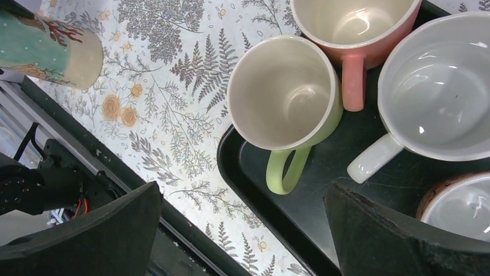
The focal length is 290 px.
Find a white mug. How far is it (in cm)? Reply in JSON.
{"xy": [451, 81], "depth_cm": 23.9}
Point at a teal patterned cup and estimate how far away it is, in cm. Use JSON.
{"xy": [38, 46], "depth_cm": 35.3}
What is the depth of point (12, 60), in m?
0.345
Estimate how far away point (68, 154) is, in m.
0.465
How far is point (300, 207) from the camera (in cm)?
30.0
